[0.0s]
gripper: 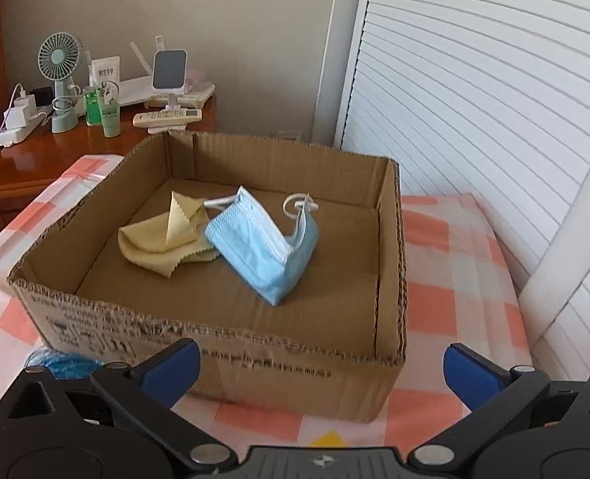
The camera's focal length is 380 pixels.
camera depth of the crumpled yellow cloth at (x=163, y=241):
30.3 centimetres
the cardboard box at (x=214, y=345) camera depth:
18.8 centimetres
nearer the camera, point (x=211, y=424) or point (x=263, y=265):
Point (x=211, y=424)
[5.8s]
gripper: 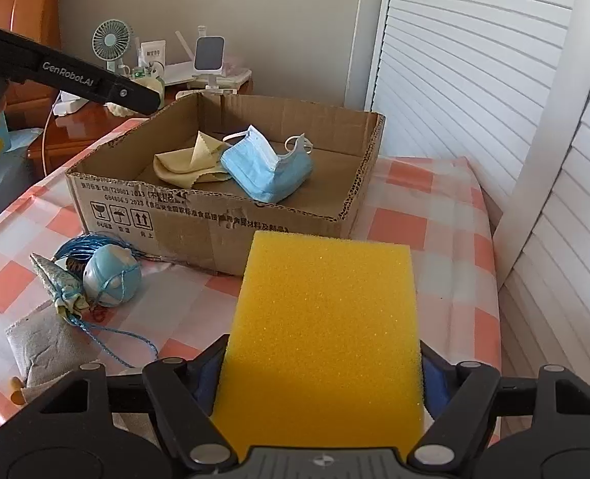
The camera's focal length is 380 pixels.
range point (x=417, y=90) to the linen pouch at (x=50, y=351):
74.1 centimetres
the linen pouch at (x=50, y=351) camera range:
22.6 centimetres
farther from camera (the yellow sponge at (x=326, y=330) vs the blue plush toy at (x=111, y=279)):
The blue plush toy
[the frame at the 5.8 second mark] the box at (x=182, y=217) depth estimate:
28.4 centimetres
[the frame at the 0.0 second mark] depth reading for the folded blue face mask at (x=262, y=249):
27.7 centimetres
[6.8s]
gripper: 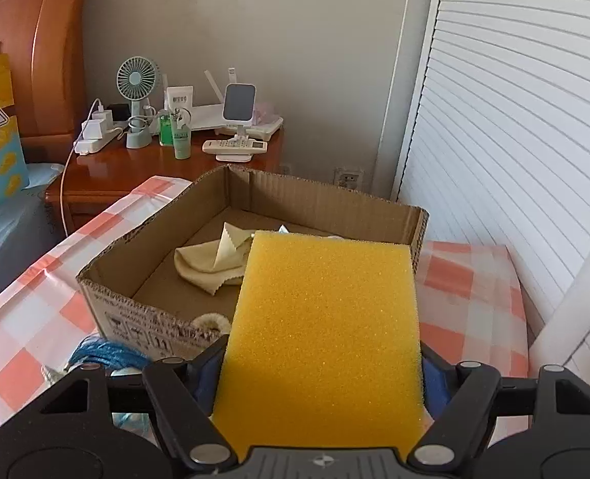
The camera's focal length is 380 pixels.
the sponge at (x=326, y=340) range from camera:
11.3 centimetres
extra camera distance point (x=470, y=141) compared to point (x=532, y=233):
19.2 centimetres
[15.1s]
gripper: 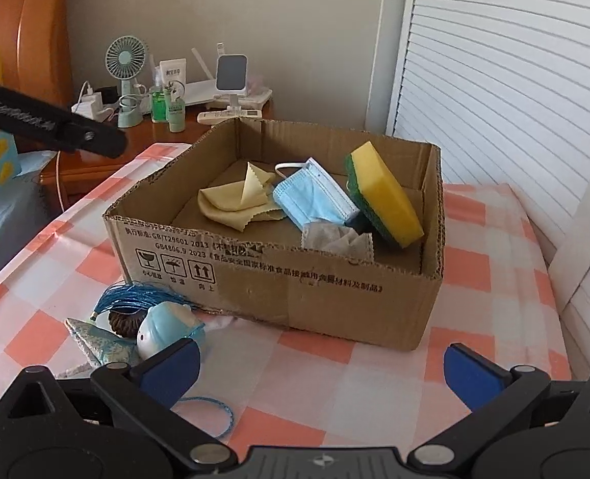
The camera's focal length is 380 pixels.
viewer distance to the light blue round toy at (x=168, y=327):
23.4 centimetres
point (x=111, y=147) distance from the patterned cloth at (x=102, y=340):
12.7 centimetres
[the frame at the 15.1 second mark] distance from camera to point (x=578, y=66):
32.0 centimetres
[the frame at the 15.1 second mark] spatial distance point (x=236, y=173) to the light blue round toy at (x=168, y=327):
26.3 centimetres
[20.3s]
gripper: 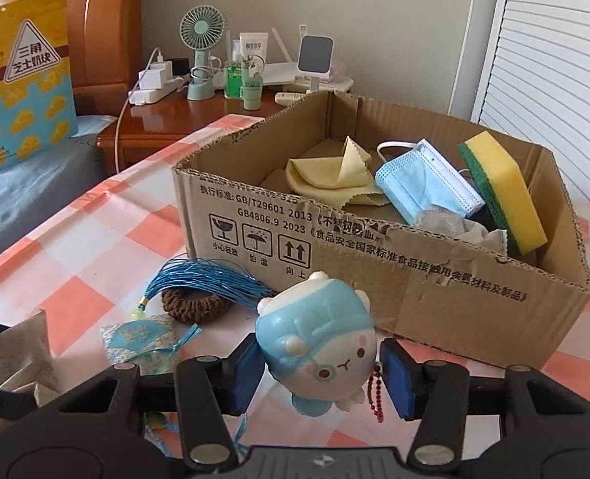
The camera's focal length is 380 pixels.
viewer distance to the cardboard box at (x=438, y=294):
18.8 centimetres
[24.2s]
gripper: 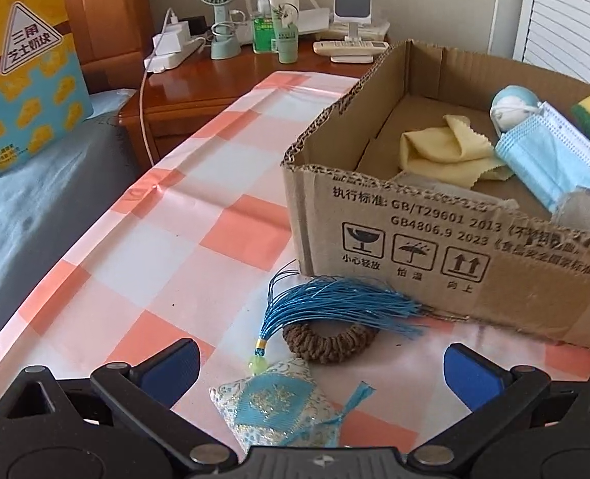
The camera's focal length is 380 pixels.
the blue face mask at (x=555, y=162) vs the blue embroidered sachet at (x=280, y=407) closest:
The blue embroidered sachet
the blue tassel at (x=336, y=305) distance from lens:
18.3 centimetres
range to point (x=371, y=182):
15.1 centimetres
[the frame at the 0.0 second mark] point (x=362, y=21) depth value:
79.3 centimetres
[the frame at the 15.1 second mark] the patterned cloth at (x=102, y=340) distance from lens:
22.9 centimetres
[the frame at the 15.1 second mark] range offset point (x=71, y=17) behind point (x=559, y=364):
53.3 centimetres
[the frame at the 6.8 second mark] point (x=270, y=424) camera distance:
9.9 centimetres
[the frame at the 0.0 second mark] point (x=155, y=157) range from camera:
38.1 centimetres
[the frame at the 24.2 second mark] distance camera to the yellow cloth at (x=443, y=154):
23.8 centimetres
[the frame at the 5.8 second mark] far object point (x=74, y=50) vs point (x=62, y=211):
Point (x=74, y=50)
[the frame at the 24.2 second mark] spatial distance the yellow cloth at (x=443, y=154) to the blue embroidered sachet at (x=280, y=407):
18.8 centimetres
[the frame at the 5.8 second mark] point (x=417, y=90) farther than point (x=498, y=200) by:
25.9 centimetres
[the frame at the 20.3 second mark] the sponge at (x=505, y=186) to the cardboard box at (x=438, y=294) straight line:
9.9 centimetres
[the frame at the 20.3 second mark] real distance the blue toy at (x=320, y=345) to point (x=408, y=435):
10.3 centimetres
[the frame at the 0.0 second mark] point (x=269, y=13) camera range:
80.7 centimetres
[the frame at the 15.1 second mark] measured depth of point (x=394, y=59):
93.2 centimetres
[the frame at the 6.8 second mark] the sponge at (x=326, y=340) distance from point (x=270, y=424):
3.1 centimetres
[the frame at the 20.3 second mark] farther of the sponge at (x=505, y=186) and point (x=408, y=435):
The sponge at (x=505, y=186)
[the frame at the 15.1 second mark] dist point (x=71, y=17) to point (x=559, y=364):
123.0 centimetres
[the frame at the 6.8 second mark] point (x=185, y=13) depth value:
82.3 centimetres
